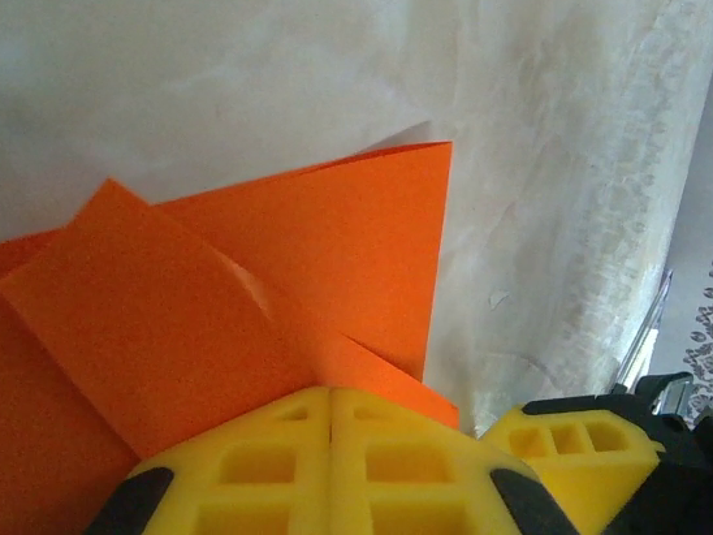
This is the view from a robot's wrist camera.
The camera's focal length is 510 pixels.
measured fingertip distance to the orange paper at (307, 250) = 0.034 m
